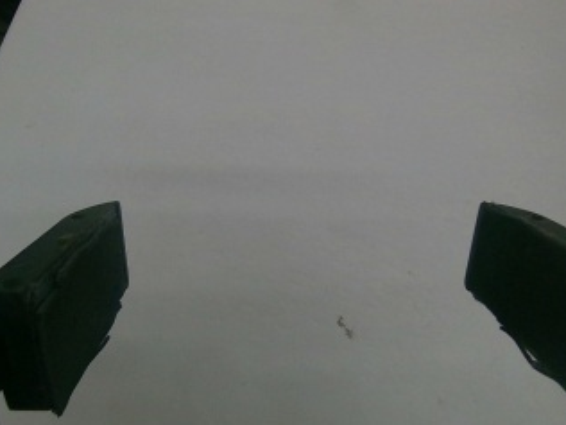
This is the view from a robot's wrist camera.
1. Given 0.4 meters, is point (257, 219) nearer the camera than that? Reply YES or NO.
YES
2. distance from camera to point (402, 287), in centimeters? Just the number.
15.1
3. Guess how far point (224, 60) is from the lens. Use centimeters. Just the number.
21.8
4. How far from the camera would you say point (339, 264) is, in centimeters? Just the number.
15.2
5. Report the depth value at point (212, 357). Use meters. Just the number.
0.122
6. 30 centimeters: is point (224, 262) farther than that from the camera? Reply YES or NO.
NO
